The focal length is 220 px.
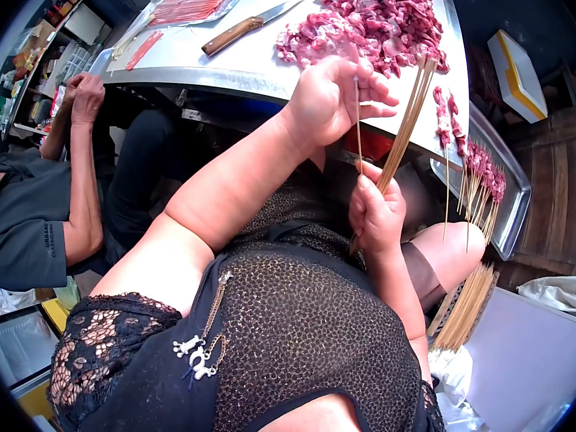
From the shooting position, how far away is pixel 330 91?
18.8 cm

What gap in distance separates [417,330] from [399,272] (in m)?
0.12

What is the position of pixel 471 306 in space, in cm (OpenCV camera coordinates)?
(62.0, 31.6, 51.2)

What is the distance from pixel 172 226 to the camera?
23.1 centimetres

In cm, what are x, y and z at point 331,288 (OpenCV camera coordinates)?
(4.4, 7.5, 21.6)

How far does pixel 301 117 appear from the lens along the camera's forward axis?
8.03 inches

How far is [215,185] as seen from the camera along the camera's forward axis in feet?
0.77

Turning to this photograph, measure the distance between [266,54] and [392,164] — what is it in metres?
0.27

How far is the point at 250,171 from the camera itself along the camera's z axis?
231mm

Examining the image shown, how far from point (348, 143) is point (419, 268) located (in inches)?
17.68

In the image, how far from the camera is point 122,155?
38.0 centimetres

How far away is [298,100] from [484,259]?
2.579 ft

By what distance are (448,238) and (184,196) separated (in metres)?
0.44

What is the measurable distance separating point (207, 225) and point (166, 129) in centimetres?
27.5

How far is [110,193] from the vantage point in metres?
0.41

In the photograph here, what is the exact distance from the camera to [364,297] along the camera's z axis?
229 millimetres

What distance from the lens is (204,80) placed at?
30.9 centimetres

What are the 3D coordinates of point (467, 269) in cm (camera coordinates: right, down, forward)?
(31.9, 9.9, 29.0)
